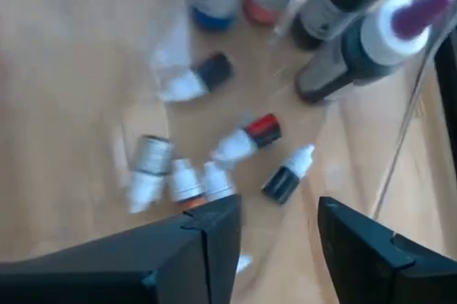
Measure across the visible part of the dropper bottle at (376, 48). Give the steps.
Real size ≈ 3.1 cm
Edges: (355, 21), (394, 71)
Size in the image = √((394 - 355)² + (71 - 21)²) = 63 px
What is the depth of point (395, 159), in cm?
23.2
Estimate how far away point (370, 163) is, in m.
0.226
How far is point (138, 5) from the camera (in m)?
0.195
